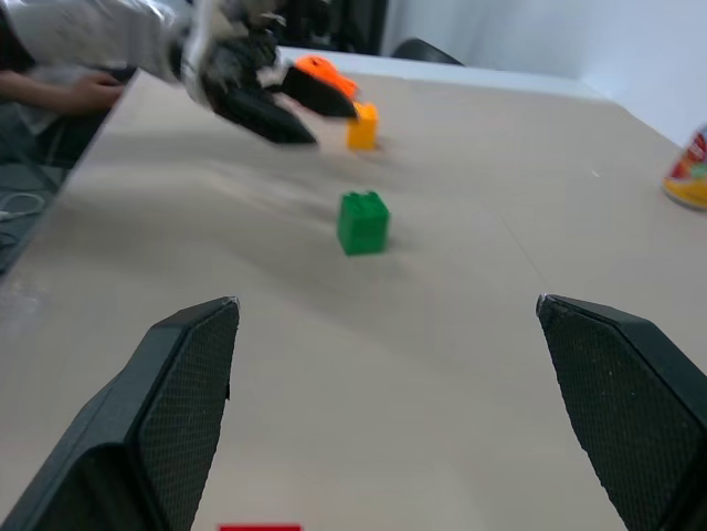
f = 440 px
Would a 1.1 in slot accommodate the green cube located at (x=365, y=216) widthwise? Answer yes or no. no
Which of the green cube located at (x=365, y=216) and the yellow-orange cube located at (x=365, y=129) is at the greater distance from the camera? the yellow-orange cube
